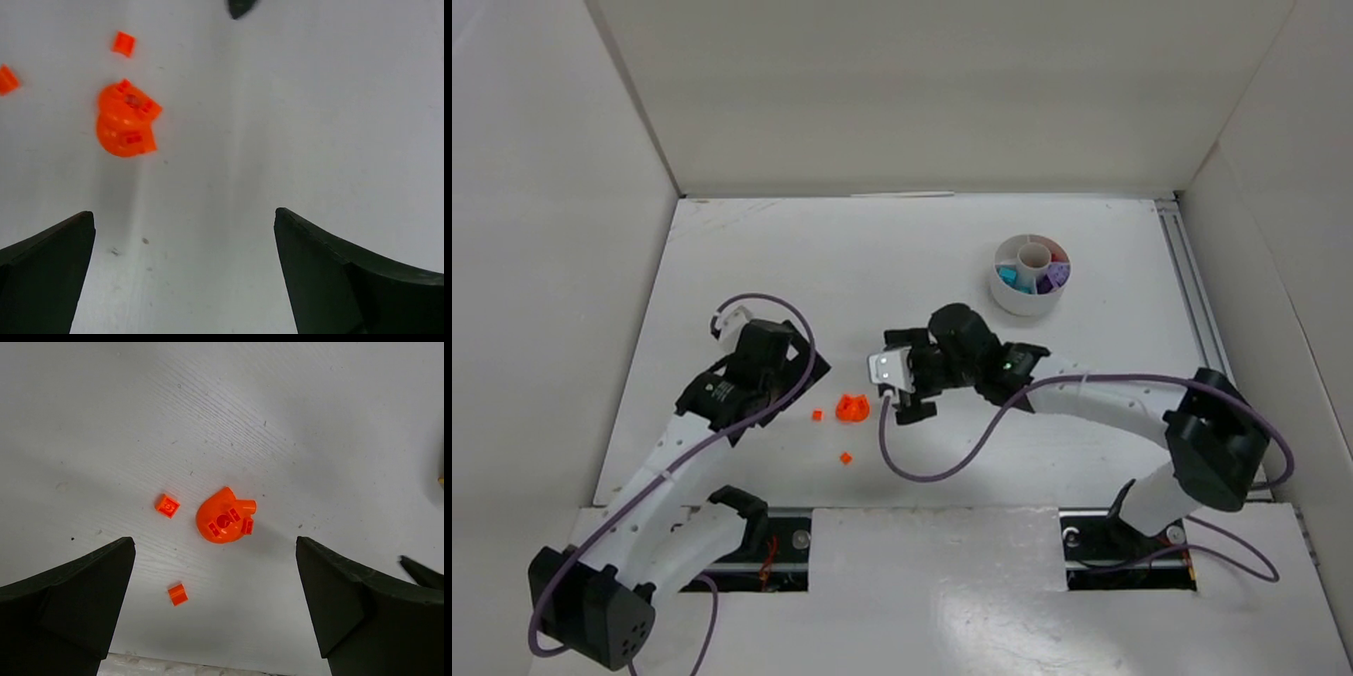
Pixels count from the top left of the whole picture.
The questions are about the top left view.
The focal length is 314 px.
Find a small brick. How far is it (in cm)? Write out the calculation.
Location: (123, 43)
Endpoints: (113, 40), (133, 48)
Size in pixels = sqrt((133 - 113)^2 + (48 - 40)^2) = 22 px
Real size: about 1.7 cm
Depth = focal length * real size / size in pixels = 314 * 1.7 / 22 = 24.3 cm
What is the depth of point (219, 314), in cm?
29.3
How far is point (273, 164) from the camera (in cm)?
33.0
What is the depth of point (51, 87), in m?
0.240
